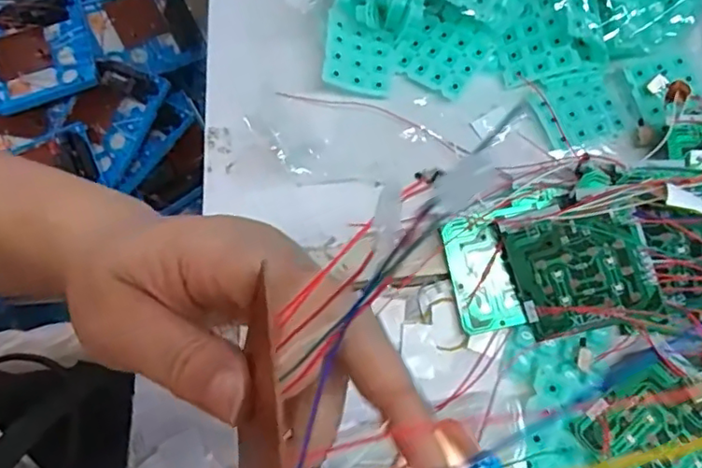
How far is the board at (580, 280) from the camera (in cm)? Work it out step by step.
Opposite edges: (512, 283), (652, 262)
True size ≈ 7.9 cm
Size in pixels = √((652 - 512)² + (283 - 262)²) = 142 px
Focal length ≈ 590 px
Depth = focal length × true size / size in pixels = 590 × 7.9 / 142 = 32.8 cm
